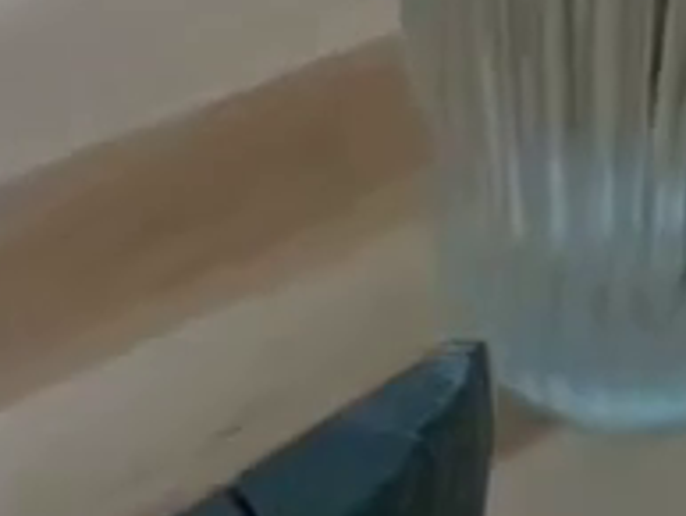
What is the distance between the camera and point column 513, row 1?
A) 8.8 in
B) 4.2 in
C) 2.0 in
B) 4.2 in
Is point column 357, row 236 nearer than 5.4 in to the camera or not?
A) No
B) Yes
A) No
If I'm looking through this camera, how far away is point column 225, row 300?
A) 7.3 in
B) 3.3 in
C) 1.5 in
A) 7.3 in
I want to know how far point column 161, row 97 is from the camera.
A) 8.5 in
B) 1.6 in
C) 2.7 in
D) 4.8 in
A) 8.5 in
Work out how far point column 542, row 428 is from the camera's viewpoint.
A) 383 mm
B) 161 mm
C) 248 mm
B) 161 mm
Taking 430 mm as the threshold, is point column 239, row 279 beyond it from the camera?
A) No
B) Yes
A) No
